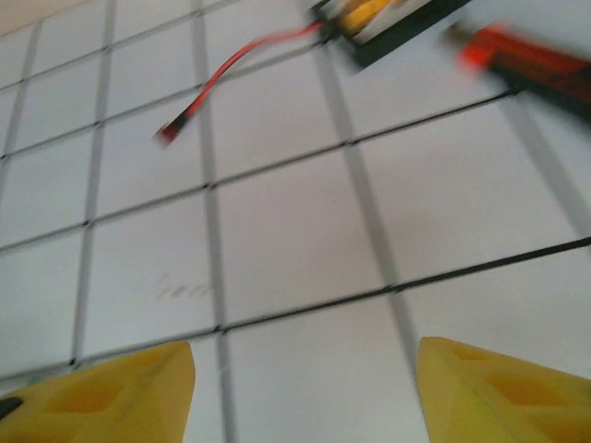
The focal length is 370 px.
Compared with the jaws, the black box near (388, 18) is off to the right.
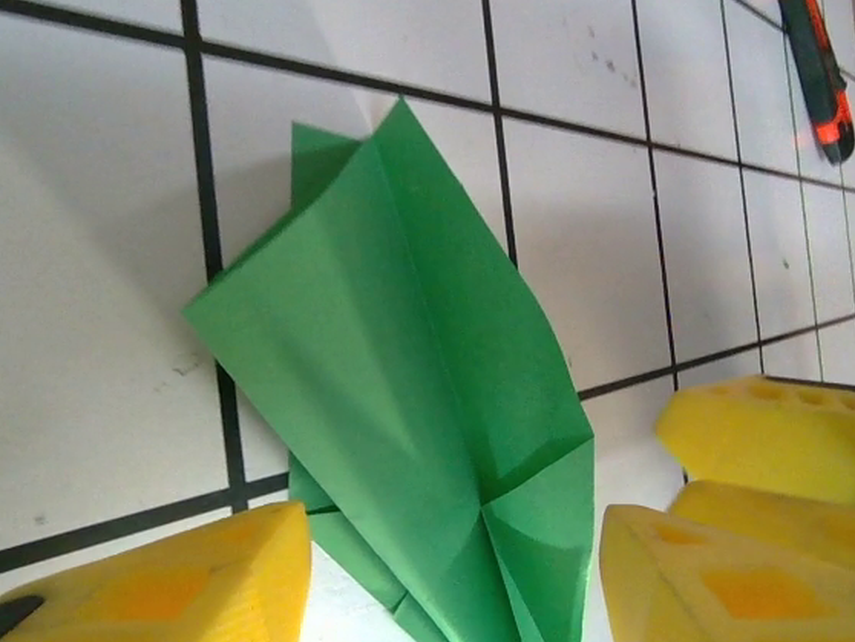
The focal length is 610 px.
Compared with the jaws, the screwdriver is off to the right.
